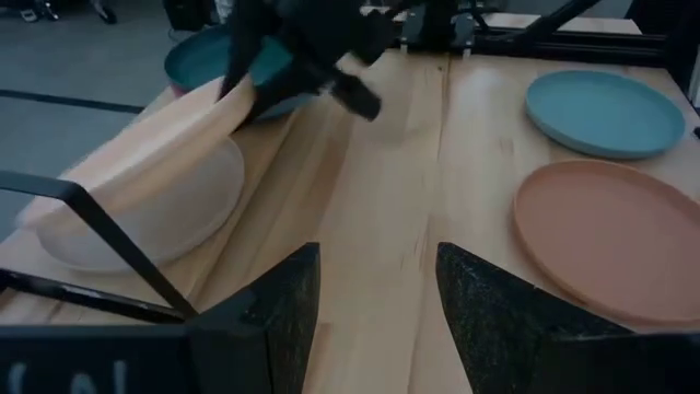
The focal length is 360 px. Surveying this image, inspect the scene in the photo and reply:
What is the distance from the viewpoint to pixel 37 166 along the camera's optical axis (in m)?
1.655

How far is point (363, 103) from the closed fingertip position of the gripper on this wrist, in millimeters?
203

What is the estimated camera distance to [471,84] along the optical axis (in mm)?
535

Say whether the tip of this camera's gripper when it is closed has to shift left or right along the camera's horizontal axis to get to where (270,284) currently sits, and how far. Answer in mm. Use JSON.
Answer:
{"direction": "left", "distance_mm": 28}

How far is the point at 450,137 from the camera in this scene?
17.82 inches

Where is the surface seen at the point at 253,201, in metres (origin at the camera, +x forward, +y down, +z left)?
(0.388, 0.001, 0.109)

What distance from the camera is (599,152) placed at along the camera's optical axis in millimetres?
412

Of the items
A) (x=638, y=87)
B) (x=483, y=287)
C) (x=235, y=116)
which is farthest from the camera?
(x=638, y=87)

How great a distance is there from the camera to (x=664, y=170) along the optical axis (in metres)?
0.403

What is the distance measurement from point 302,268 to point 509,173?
37.8 cm

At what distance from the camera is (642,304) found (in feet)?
0.977

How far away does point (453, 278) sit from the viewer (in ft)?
0.304

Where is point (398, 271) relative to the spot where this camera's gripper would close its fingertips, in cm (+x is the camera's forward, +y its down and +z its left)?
(21.7, 4.6, -3.2)

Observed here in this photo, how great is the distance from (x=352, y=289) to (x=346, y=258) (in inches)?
1.28

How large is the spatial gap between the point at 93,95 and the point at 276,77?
93.78 inches

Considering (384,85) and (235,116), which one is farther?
(384,85)

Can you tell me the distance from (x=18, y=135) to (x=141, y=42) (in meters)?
1.079

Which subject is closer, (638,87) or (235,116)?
(235,116)

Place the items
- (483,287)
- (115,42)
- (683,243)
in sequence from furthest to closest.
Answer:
(115,42), (683,243), (483,287)

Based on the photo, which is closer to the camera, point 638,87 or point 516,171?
point 516,171

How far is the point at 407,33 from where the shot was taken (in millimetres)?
602

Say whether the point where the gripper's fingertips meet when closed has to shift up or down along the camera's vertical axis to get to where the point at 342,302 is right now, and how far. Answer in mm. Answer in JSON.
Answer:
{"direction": "down", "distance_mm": 69}

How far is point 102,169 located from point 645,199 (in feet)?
1.712

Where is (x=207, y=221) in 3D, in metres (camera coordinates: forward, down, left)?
(0.309, 0.018, 0.127)

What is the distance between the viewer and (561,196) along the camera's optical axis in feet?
1.248

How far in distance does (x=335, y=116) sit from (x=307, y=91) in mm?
224

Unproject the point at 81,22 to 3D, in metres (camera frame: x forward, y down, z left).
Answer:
(2.793, -1.420, 2.159)
